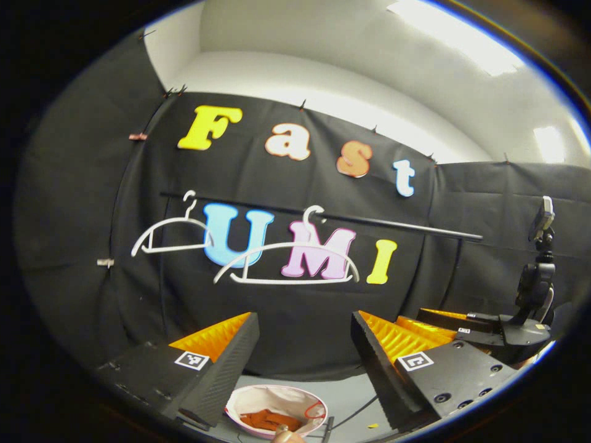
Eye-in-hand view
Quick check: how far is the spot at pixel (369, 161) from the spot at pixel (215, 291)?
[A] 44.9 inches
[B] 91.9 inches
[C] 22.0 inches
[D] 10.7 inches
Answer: A
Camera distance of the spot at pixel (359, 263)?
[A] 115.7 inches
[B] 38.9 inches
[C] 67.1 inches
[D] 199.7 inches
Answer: B
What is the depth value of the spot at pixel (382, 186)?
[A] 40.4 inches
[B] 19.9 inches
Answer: A
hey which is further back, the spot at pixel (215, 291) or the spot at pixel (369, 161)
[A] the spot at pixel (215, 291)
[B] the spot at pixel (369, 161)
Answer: B
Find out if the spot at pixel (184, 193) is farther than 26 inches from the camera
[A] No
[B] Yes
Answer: B
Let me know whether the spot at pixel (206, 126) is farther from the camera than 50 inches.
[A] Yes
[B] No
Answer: B
